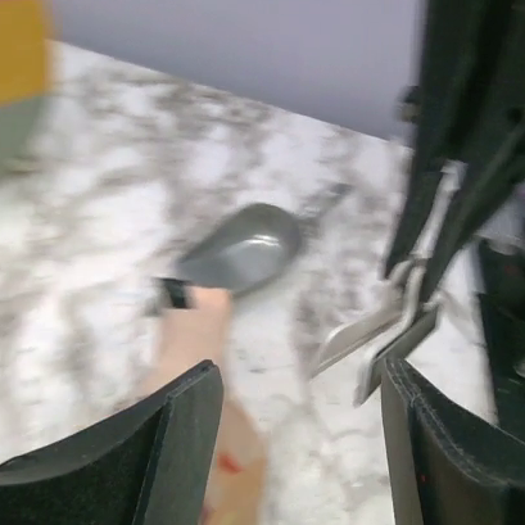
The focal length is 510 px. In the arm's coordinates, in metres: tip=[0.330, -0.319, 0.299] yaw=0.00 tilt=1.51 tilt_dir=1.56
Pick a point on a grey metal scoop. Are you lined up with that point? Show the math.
Grey metal scoop: pixel (252, 247)
Where the gripper would land if lowered vertically: (227, 510)
Error right in the picture ~ 0.008 m
Error up in the picture ~ 0.293 m
Picture right, in the arm's axes = (cos(yaw), sin(yaw)) = (cos(0.00), sin(0.00)) = (1.000, 0.000)
Picture up, in the arm's axes = (-sin(yaw), cos(yaw)) = (0.000, 1.000)
Move = error right * picture right + error up * picture up = 0.008 * (1.000, 0.000) + 0.293 * (0.000, 1.000) = (0.008, 0.293) m
Target = tip + move = (0.330, -0.319) + (0.008, 0.293) = (0.338, -0.026) m
Distance to move = sqrt(0.008**2 + 0.293**2) = 0.293 m
Lined up (within 0.02 m)? 0.293 >= 0.02, so no
